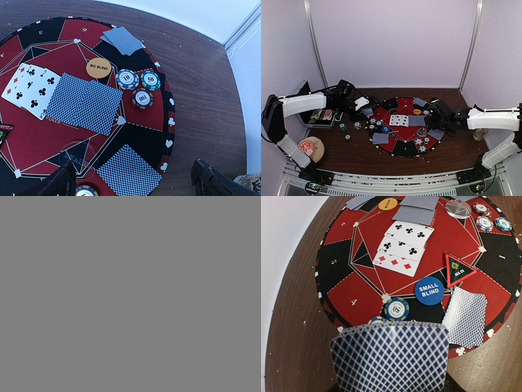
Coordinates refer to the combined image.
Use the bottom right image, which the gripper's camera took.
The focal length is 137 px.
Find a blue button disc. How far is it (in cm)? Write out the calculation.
Location: (429, 290)
Endpoints: (423, 278), (436, 304)
Apparent size = √((436 − 423)² + (304 − 278)²) = 29 px
Physical size ≈ 4.7 cm
Depth = focal length × physical size / apparent size = 137 × 4.7 / 29 = 22.2 cm
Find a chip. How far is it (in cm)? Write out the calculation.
Location: (397, 308)
Endpoints: (383, 309), (409, 309)
Apparent size = 409 − 383 = 26 px
Physical size ≈ 4.2 cm
Depth = focal length × physical size / apparent size = 137 × 4.2 / 26 = 22.1 cm
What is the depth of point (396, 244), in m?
0.252
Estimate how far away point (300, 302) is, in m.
0.285
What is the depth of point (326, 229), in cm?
32.4
